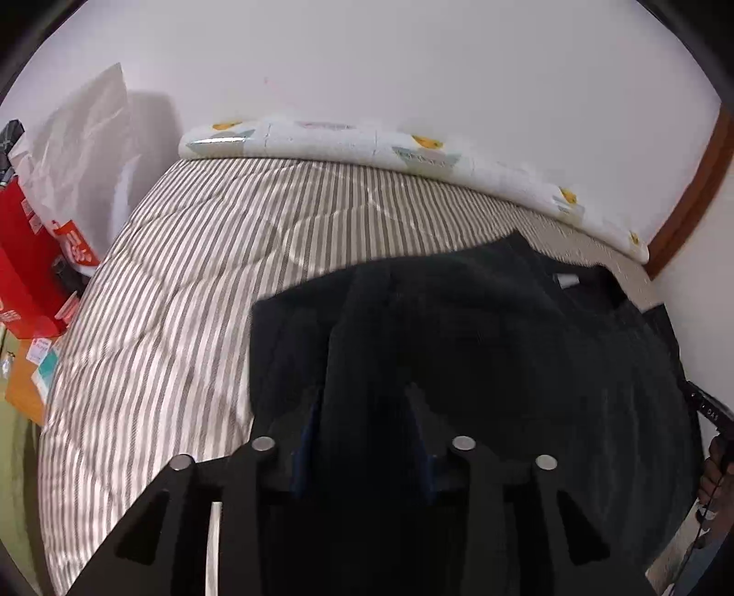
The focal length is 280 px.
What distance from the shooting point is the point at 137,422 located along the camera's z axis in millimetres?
117

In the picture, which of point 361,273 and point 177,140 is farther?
point 177,140

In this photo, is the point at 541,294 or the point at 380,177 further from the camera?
the point at 380,177

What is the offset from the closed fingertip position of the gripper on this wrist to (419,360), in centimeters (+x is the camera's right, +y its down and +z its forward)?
(3.0, -1.2, 1.9)

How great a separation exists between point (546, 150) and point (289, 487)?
0.457 metres

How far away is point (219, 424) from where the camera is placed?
13.1 cm

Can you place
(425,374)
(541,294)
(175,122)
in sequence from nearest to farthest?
(425,374) < (541,294) < (175,122)

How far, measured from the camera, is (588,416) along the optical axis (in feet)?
0.484

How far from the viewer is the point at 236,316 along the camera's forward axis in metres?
0.168

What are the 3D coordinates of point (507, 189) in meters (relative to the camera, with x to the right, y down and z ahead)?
(0.188, -0.169, 0.307)

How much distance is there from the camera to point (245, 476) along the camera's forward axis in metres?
0.061

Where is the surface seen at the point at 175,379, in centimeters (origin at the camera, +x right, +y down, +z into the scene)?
(-11.1, 3.6, 13.8)

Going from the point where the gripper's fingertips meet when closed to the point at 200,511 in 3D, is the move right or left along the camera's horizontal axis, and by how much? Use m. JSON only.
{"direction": "left", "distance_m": 0.045}

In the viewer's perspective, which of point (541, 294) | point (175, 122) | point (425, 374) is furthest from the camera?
point (175, 122)

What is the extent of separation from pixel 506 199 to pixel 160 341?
15.97 inches

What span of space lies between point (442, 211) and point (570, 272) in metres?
0.154

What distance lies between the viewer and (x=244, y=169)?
259 mm

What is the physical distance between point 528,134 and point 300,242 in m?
0.337

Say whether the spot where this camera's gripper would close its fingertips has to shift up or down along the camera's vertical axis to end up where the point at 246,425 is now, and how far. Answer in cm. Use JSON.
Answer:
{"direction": "down", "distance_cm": 2.2}

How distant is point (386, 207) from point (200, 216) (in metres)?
0.174

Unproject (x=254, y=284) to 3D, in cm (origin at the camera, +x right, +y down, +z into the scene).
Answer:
(-7.5, -2.4, 18.3)

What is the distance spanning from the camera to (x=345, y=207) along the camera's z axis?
24.5 centimetres

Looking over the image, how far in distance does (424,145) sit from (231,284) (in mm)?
259

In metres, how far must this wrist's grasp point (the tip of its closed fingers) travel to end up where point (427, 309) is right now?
0.067

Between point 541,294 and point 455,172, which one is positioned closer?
point 541,294

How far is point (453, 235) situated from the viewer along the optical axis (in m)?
0.252

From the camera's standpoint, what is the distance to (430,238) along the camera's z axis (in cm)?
24.3
